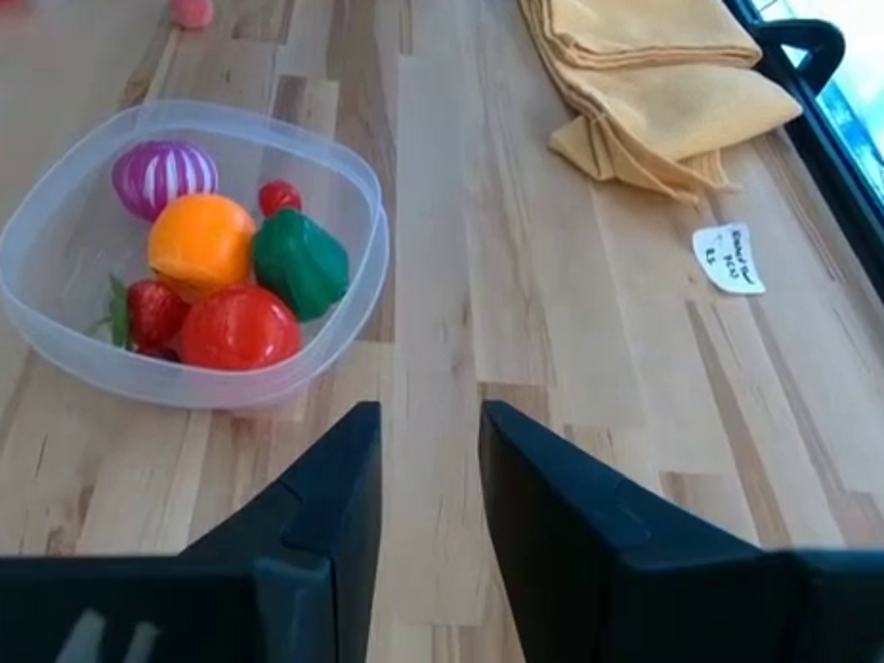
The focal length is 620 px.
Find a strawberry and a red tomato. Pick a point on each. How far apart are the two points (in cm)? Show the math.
Strawberry: at (159, 308), depth: about 29.4 cm
Red tomato: at (239, 337), depth: about 27.5 cm
Gap across the image: about 4.5 cm
Depth gap = 29.4 - 27.5 = 1.9 cm
Distance = sqrt(gap across the image^2 + depth gap^2) = sqrt(4.5^2 + 1.9^2) = 4.9 cm
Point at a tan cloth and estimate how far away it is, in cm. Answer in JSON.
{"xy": [646, 48], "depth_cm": 50.9}
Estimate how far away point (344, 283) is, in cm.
31.0
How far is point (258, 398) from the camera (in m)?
0.28
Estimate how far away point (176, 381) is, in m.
0.27
